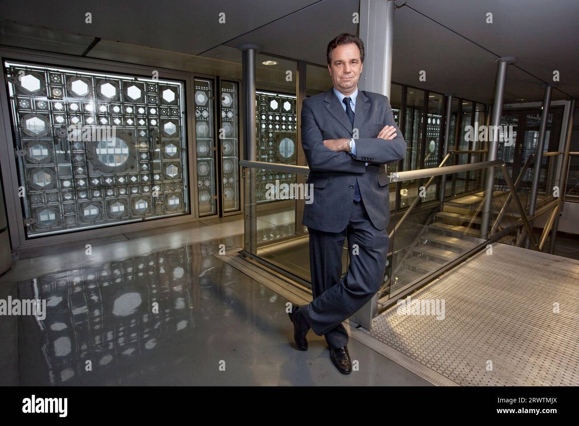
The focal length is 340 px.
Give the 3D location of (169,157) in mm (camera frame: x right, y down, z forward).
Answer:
(-1814, -845, 5152)

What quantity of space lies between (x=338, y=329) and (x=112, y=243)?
3.43 meters

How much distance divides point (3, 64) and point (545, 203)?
925 centimetres

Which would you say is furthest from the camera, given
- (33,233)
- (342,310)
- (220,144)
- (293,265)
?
(220,144)

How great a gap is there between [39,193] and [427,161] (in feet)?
22.1

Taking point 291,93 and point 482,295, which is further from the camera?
point 291,93

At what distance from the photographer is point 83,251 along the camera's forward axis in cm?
396

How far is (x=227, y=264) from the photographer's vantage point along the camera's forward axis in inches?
142

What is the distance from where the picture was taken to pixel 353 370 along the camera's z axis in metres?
1.88

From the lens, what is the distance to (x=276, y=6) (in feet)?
8.11

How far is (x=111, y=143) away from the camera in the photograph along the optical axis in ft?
15.0

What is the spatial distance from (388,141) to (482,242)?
9.41 feet

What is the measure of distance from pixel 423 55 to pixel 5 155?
481 cm

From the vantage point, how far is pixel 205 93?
5.36m

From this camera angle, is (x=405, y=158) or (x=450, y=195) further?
(x=405, y=158)

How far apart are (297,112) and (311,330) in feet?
10.2

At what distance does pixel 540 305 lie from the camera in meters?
2.54

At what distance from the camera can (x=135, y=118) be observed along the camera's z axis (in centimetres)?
473

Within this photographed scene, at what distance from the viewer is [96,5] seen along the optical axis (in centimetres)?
249

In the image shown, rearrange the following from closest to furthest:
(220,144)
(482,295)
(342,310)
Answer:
(342,310) → (482,295) → (220,144)

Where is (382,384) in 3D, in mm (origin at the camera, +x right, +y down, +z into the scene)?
(484, 892, 1776)

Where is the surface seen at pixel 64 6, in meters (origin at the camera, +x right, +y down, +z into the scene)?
(-1.66, -1.52, 2.51)
